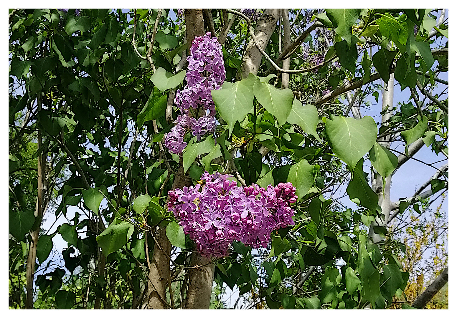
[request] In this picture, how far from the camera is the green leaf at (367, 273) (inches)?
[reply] 33.1 inches.
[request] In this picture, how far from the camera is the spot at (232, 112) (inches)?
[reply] 27.1 inches.
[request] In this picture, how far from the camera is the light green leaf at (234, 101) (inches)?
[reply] 27.3 inches.
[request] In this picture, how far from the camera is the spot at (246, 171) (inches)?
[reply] 32.0 inches.
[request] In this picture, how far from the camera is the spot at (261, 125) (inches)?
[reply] 30.8 inches.
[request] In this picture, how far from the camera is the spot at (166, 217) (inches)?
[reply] 32.1 inches.
